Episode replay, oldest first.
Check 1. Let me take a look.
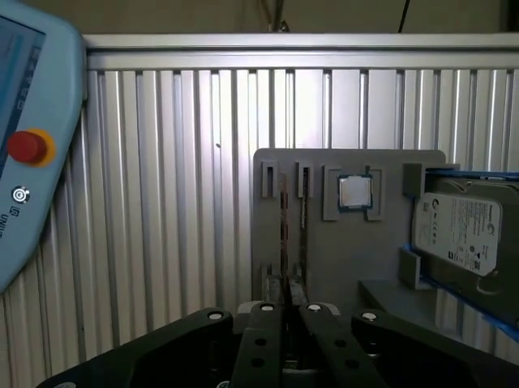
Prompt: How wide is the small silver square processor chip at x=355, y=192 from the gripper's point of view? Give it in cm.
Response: 3 centimetres.

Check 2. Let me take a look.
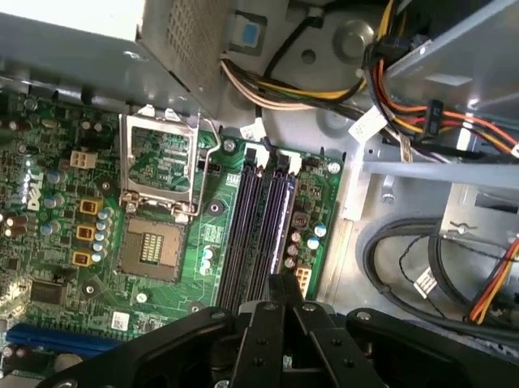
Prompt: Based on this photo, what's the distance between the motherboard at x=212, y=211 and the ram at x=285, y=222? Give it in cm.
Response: 5 centimetres.

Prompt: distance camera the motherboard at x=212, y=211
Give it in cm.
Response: 22 centimetres.

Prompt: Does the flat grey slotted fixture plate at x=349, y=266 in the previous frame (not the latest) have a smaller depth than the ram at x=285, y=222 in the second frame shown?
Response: No.

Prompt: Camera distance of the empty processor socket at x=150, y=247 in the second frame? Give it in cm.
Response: 22 centimetres.

